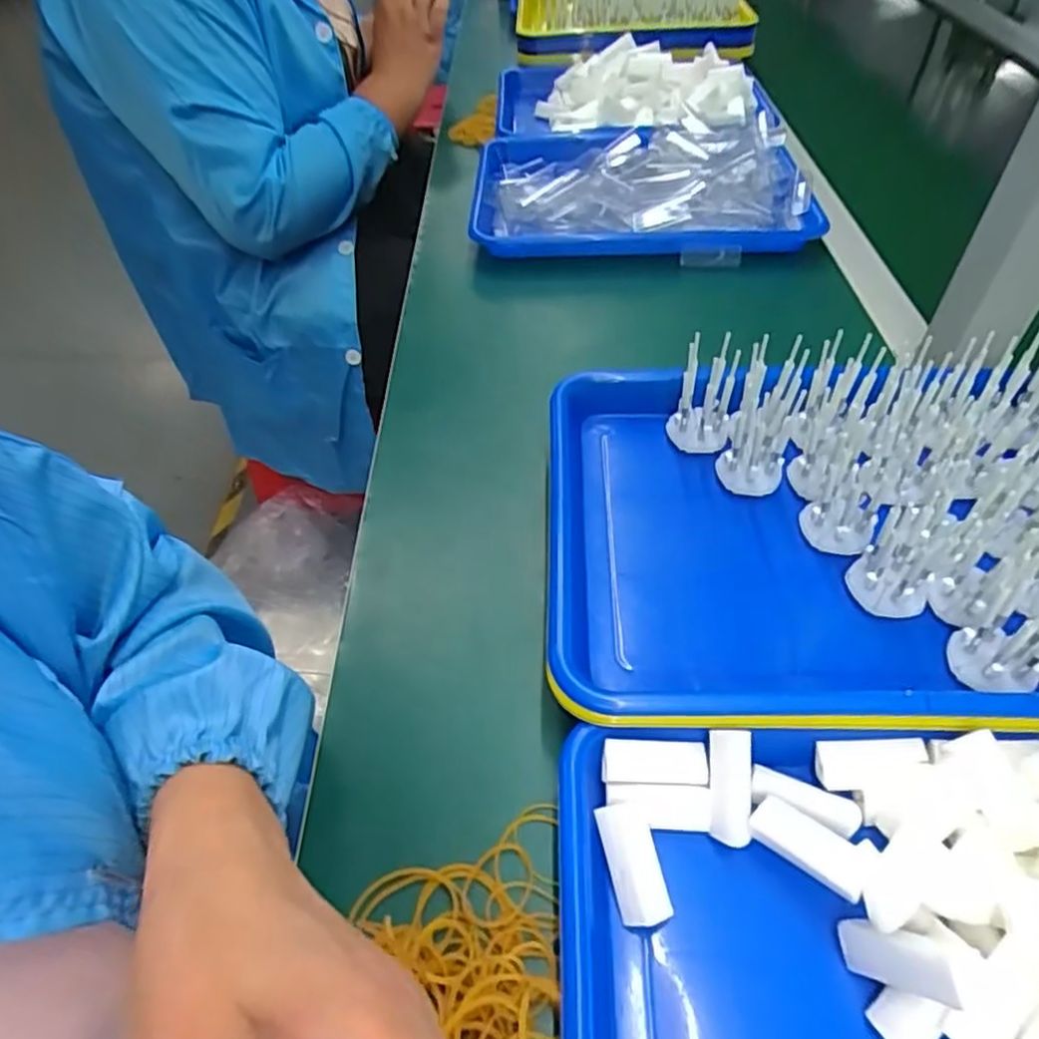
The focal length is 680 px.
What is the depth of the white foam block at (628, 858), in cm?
28.6
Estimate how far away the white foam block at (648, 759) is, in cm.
30.9
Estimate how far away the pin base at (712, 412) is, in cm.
42.7
